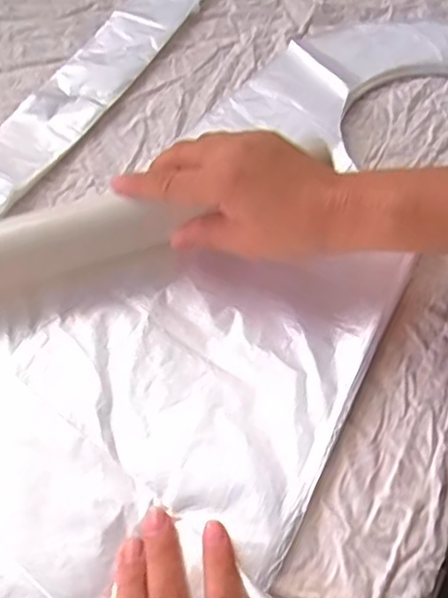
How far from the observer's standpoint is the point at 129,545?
322 mm

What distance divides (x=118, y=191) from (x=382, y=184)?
0.16 metres

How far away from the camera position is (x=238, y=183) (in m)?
0.35

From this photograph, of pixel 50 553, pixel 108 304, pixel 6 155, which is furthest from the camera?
pixel 6 155

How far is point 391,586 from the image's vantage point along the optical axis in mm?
324

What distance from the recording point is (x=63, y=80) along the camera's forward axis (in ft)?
1.64

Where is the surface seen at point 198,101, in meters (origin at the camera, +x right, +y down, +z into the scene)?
(-0.020, -0.157, 0.505)

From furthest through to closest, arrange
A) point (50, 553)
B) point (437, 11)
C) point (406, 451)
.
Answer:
point (437, 11) > point (406, 451) > point (50, 553)

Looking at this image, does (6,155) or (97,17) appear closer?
(6,155)

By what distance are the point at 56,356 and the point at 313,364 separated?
0.476ft

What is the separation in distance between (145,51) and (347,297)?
0.28 m

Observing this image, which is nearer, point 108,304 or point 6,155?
point 108,304

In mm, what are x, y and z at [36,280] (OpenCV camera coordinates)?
(-113, -12, 401)

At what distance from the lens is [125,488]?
34.1cm

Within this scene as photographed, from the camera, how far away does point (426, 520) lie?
34.0 centimetres

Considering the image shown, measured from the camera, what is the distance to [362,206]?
0.35 meters

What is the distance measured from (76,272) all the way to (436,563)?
0.26m

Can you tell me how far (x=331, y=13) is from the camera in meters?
0.56

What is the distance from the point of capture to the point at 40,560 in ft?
1.06

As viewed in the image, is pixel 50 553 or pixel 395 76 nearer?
pixel 50 553

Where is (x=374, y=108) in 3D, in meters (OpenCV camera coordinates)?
(0.120, -0.153, 0.504)

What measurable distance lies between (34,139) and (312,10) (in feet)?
0.90

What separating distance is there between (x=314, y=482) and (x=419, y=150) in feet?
0.87
